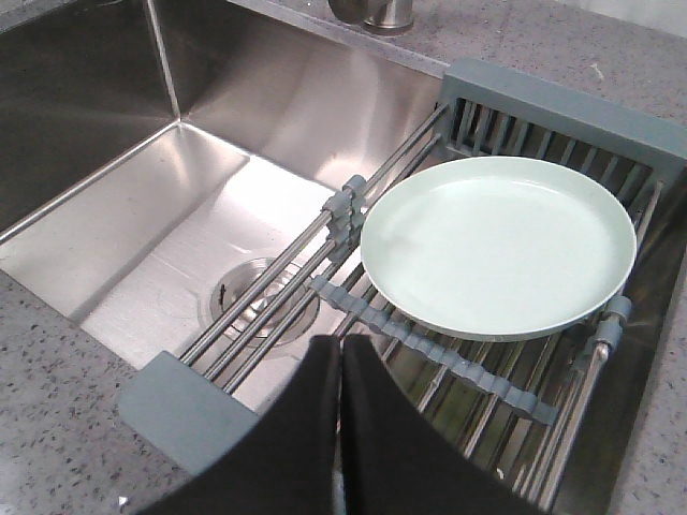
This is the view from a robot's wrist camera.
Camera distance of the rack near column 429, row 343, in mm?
363
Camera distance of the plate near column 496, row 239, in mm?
400
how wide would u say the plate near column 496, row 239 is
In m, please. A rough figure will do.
0.18
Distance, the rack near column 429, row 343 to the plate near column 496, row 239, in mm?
98
